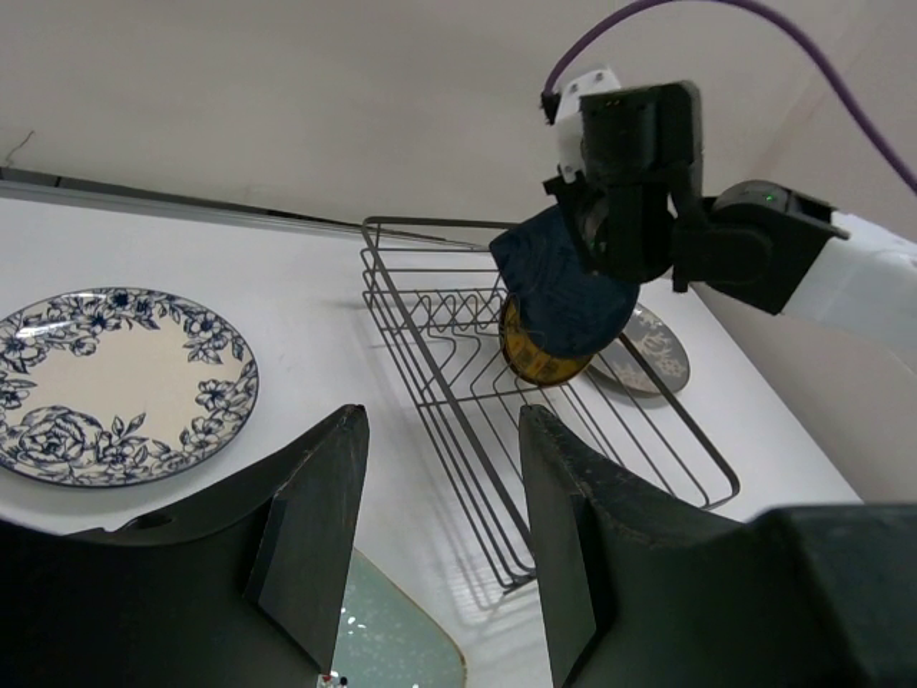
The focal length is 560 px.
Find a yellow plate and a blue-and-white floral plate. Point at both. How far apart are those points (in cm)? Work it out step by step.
Yellow plate: at (536, 366), depth ≈ 65.0 cm
Blue-and-white floral plate: at (129, 386), depth ≈ 49.0 cm
Offset across the image ≈ 37.9 cm
Depth offset = 65.0 − 49.0 = 16.0 cm
Distance = √(offset across the image² + depth offset²) = √(37.9² + 16.0²) = 41.1 cm
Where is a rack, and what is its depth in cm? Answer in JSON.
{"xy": [434, 300], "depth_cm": 73.5}
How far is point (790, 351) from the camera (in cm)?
92.9
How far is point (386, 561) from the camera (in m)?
0.467
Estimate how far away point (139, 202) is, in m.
0.661
